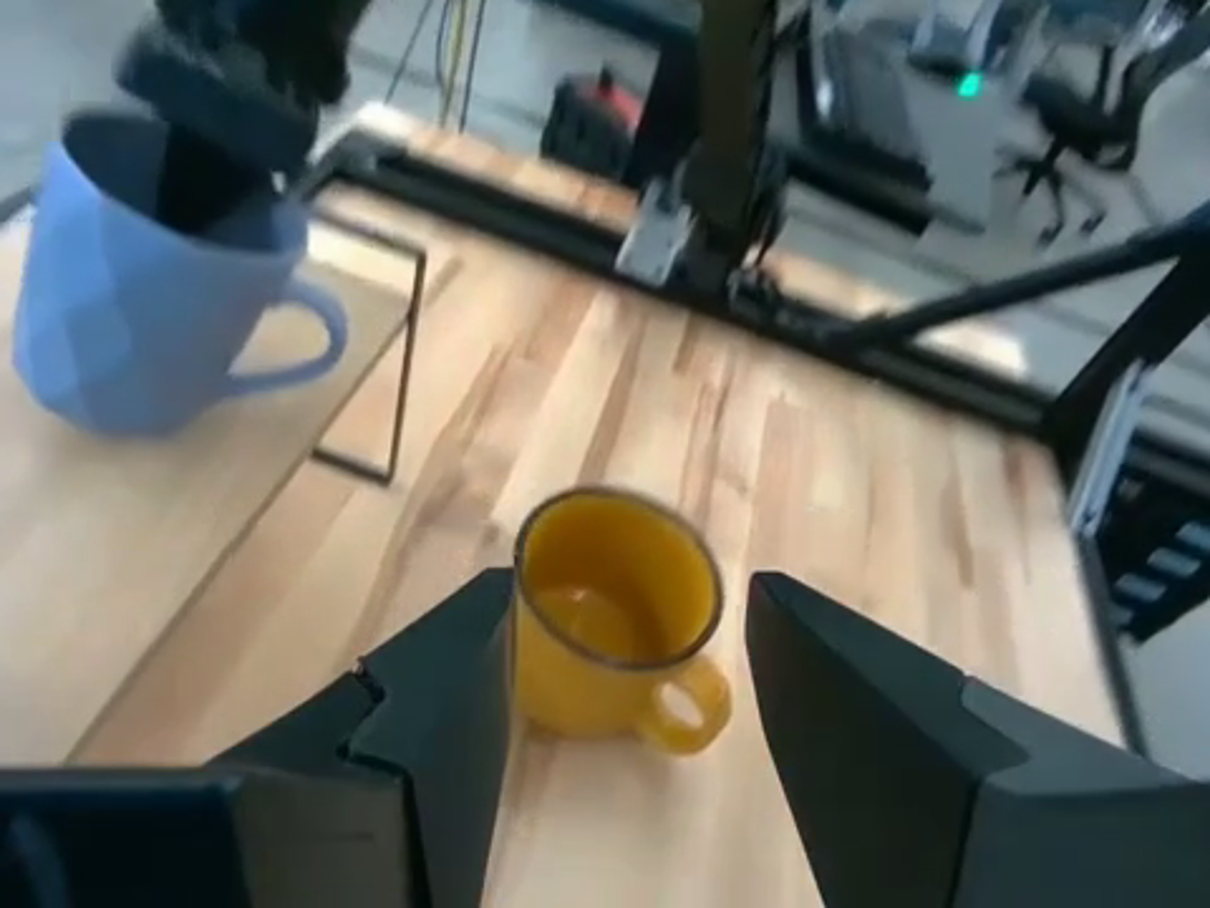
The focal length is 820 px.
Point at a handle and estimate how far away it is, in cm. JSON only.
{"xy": [681, 735], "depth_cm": 44.3}
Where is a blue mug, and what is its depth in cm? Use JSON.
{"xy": [147, 298], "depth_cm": 26.7}
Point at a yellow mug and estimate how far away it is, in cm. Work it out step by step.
Position in the image: (618, 588)
Edge pixels: (619, 489), (624, 731)
Apparent size = √((624 - 619)² + (731 - 489)²) = 242 px
Real size ≈ 13.6 cm
Distance from the camera = focal length · real size / apparent size = 820 · 13.6 / 242 = 46.1 cm
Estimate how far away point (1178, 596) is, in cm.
92.7
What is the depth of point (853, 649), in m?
0.080
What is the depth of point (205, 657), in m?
0.449
